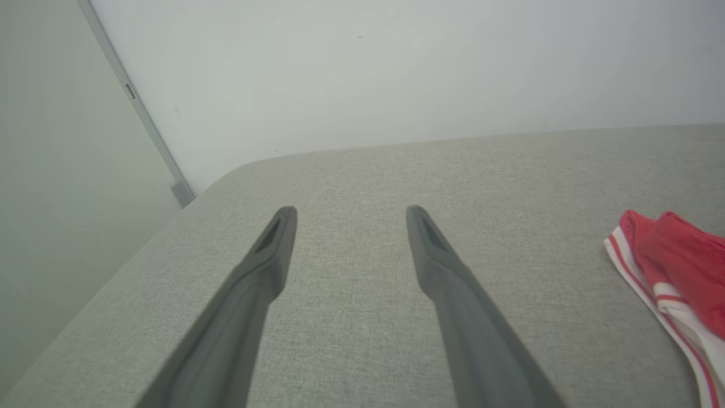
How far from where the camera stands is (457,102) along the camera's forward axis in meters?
0.608

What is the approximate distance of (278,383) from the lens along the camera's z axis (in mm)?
183

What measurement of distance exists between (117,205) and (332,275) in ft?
2.396

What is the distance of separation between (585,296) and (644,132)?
0.334 meters

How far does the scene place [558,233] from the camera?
0.238 m

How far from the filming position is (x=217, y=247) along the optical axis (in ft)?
1.026

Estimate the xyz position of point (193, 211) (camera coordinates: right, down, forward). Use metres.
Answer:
(-0.259, 0.024, 0.417)

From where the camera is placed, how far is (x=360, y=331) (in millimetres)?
201

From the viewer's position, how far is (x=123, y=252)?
0.685 meters

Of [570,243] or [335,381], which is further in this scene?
[570,243]

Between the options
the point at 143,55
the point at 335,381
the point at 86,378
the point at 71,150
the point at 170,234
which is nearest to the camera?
the point at 335,381

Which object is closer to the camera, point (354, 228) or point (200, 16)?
point (354, 228)

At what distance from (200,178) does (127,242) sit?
10.39 inches

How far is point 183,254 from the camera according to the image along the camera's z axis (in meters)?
0.319

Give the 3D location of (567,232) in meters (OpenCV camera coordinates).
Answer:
(0.178, 0.033, 0.236)

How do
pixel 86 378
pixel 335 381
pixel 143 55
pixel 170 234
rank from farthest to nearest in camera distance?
pixel 143 55
pixel 170 234
pixel 86 378
pixel 335 381

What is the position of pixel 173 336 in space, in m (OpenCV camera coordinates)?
(-0.161, 0.120, 0.227)

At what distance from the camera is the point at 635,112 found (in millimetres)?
558

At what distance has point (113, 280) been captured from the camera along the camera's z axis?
321 mm

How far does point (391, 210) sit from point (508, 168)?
159 millimetres

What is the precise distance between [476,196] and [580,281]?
0.124 m

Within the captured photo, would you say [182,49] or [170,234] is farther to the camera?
[182,49]

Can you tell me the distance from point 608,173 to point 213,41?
76.0 centimetres
